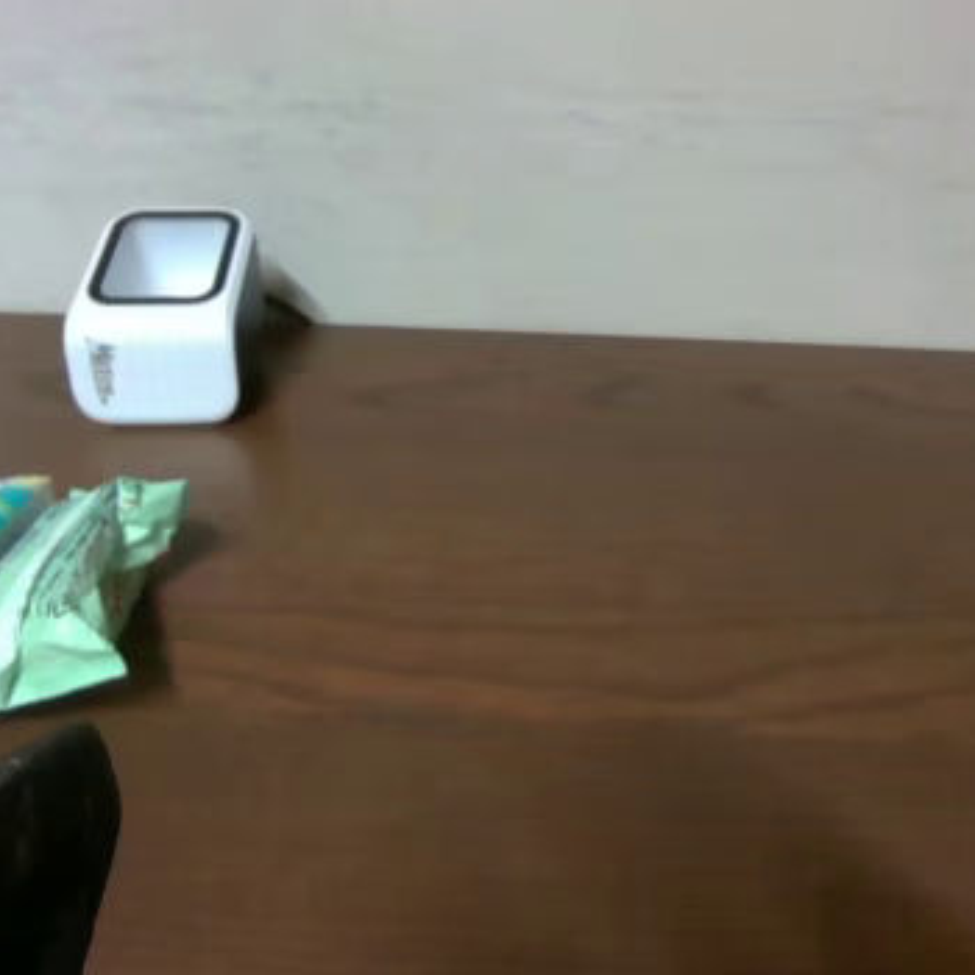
**Question:** How far away from the fingertips is the green packet at pixel (x=26, y=644)? Use centimetres.
**Answer:** My estimate: 27.0 centimetres.

